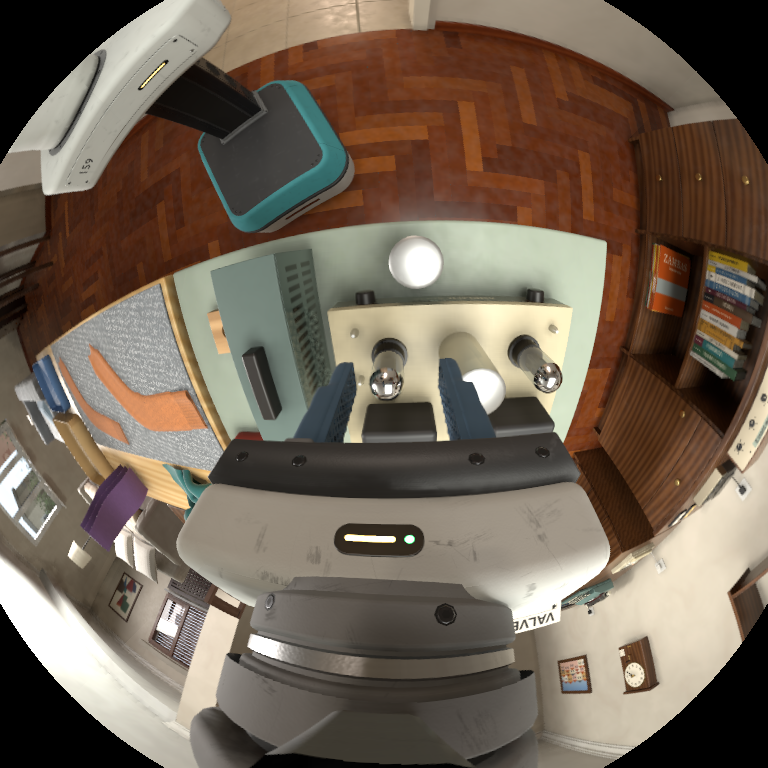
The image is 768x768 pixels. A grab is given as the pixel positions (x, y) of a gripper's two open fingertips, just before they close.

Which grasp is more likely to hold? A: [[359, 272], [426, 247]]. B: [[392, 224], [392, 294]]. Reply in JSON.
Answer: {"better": "B", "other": "finger_hits_object"}

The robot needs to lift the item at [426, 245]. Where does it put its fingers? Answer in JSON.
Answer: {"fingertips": [[387, 283], [443, 237]]}

